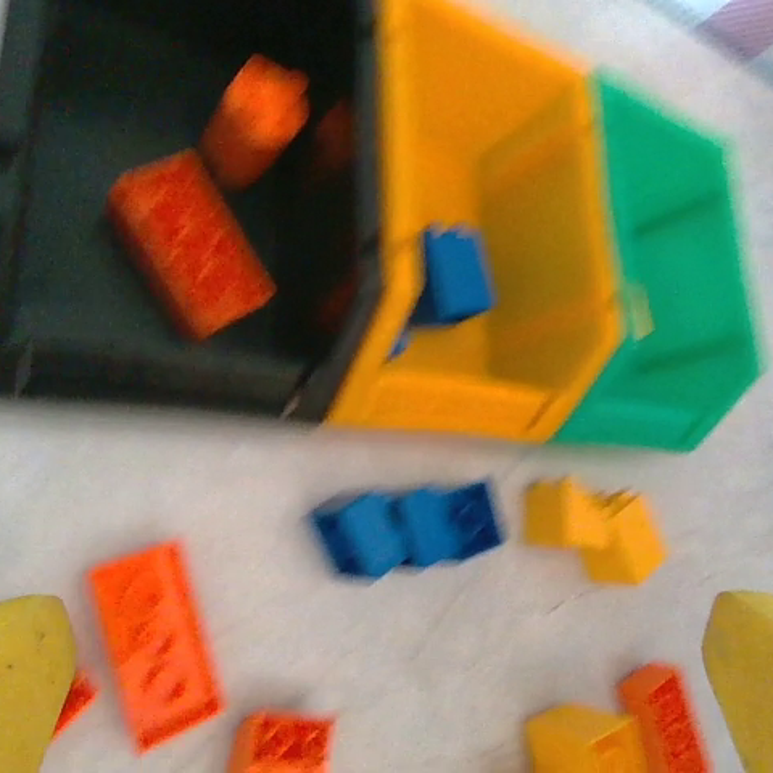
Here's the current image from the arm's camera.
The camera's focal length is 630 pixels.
Which of the gripper's sides, left or right, faces away from the orange lego at pixel <142, 591> from the wrist camera's view?
right
The orange lego at pixel <142, 591> would linger in the frame longest under a pan in which direction, left or right?
left
